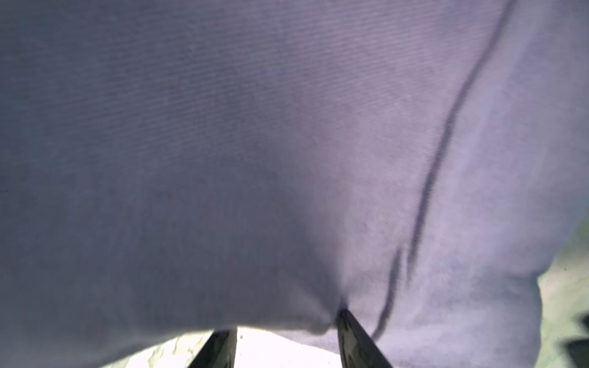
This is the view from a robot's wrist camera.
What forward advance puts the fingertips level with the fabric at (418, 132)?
~11mm.
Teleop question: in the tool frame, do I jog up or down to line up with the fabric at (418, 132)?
Up.
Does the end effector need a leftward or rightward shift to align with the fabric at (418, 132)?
Right.
